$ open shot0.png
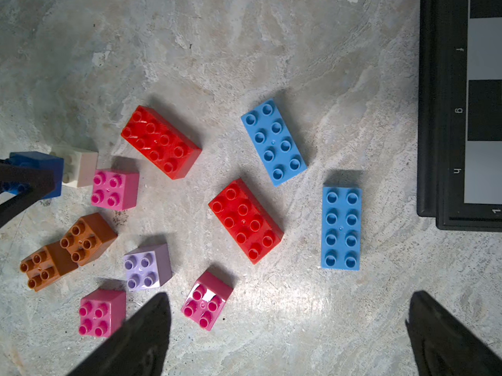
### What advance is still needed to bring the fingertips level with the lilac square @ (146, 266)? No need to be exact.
0.10m

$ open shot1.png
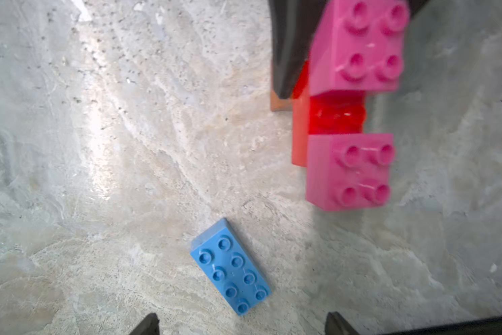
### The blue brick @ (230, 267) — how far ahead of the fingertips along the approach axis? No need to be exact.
0.06m

